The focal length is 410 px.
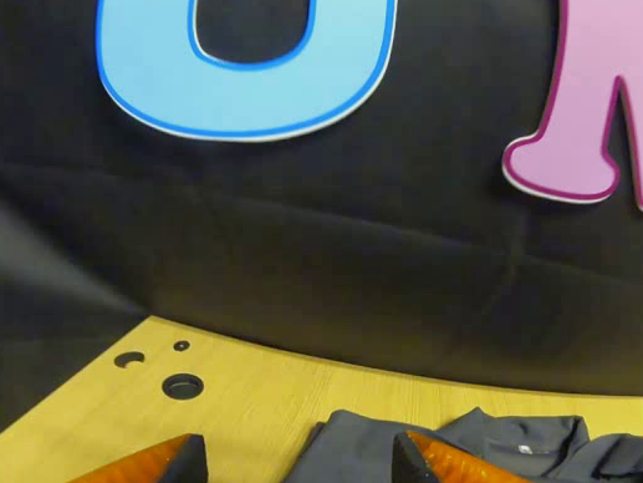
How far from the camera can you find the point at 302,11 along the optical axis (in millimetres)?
286

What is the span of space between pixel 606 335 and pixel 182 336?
59.3 cm

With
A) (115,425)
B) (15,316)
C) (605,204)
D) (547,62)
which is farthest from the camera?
(15,316)

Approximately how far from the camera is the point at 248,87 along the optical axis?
328mm

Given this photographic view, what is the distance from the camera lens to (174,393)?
1.460ft

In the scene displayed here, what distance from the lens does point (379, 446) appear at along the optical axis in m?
0.378

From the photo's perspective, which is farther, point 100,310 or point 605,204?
point 100,310

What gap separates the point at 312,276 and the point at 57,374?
49.5 centimetres

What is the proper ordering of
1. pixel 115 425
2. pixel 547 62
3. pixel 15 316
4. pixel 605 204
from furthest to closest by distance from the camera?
pixel 15 316
pixel 115 425
pixel 605 204
pixel 547 62

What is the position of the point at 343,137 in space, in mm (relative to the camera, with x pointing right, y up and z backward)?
(20, 104, -341)

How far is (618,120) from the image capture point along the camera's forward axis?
26.2cm

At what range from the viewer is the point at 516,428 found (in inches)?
16.37

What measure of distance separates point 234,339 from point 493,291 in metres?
0.369

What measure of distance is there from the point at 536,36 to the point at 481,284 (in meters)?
0.283

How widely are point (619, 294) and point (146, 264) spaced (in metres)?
0.585

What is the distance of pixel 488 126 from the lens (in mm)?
306

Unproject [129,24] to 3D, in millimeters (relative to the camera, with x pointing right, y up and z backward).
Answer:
(-186, 252, -311)

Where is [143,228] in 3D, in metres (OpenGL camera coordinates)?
(-0.215, 0.020, -0.450)

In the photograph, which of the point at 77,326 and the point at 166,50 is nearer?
the point at 166,50

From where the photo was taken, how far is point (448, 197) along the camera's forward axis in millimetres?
351

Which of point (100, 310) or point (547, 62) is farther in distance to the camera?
point (100, 310)

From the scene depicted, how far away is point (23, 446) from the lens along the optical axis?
0.992 ft

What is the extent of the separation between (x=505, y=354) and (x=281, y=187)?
1.173 ft
